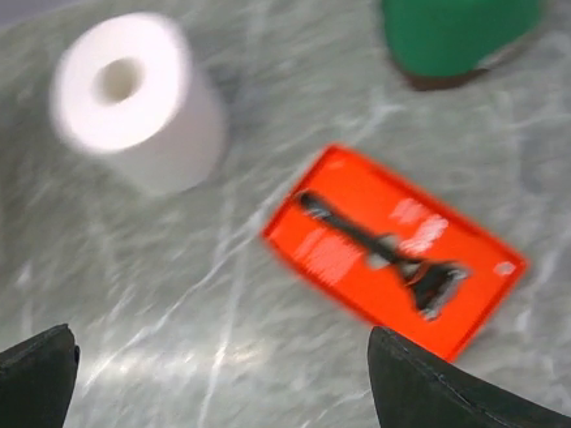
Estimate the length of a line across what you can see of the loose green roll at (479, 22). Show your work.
Physical span ≈ 10.9 cm
Edge pixels: (382, 22), (539, 22)
Apparent span = 539 − 382 = 157 px
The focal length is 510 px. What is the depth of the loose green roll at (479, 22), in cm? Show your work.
Distance from the camera = focal length × physical span / apparent span = 510 × 10.9 / 157 = 35.4 cm
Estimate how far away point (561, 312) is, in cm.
36.1
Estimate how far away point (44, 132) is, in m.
0.518
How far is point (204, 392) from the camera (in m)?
0.424
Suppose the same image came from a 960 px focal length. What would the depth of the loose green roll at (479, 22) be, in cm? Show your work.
Distance from the camera = focal length × physical span / apparent span = 960 × 10.9 / 157 = 66.6 cm
